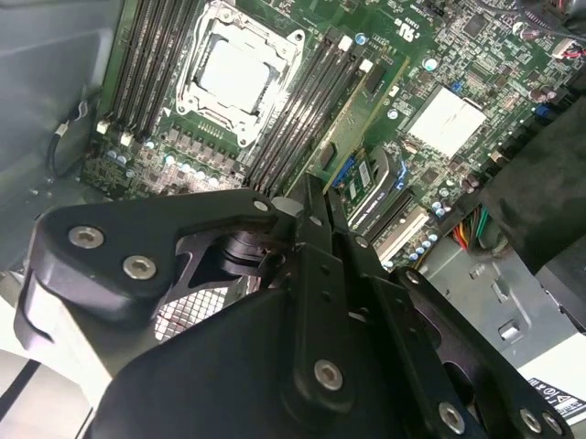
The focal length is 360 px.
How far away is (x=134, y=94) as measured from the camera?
0.944 feet

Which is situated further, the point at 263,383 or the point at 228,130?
the point at 228,130

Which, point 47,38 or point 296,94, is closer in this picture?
point 47,38

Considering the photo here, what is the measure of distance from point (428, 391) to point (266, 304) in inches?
1.47

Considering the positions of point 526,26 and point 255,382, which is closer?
point 255,382

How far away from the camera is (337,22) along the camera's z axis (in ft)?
0.829

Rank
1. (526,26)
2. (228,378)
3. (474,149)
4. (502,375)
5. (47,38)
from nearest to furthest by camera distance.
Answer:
(228,378) → (502,375) → (47,38) → (526,26) → (474,149)

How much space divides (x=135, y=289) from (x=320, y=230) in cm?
6.6

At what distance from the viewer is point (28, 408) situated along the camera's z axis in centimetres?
155.2

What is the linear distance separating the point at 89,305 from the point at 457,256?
12.43 inches

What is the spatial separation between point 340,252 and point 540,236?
170mm

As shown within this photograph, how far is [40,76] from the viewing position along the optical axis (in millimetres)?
212

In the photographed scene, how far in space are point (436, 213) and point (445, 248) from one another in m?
0.035

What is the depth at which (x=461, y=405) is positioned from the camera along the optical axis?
0.228ft

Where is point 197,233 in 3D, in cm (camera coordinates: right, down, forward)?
(-2.4, 0.4, 9.1)

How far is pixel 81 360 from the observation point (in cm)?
6.6

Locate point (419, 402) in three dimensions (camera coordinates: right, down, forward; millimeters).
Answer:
(23, 34, 66)

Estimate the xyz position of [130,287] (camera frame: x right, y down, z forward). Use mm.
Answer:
(-29, 13, 66)

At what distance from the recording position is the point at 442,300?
11.5cm

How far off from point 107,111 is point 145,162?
0.052 m

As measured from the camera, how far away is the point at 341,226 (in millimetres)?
139

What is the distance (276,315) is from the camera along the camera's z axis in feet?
0.264

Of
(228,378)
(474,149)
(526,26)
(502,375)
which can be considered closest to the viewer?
(228,378)
